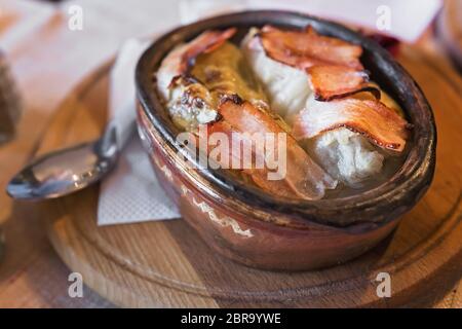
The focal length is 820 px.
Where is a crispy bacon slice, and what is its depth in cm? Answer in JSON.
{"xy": [295, 155], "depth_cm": 46.5}
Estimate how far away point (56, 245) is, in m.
0.520
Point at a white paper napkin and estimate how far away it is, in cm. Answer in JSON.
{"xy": [132, 162], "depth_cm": 56.2}
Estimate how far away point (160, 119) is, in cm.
48.1
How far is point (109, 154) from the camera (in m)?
0.557
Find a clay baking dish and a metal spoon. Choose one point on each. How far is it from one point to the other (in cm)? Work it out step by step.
Clay baking dish: pixel (278, 217), depth ≈ 43.8 cm
Metal spoon: pixel (66, 170), depth ≈ 54.3 cm
Offset in the image plane ≈ 13.8 cm
Depth offset = 54.3 - 43.8 = 10.5 cm
Distance = √(offset in the image plane² + depth offset²) = √(13.8² + 10.5²) = 17.3 cm
